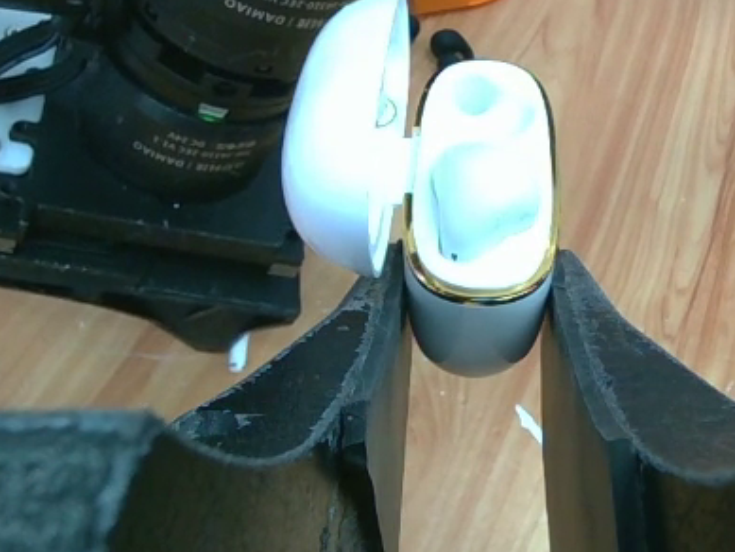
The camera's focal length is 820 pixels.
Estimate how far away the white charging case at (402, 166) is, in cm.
11.3
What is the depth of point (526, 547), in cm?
29.6
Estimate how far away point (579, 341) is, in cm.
10.1
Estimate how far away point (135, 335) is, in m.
0.321
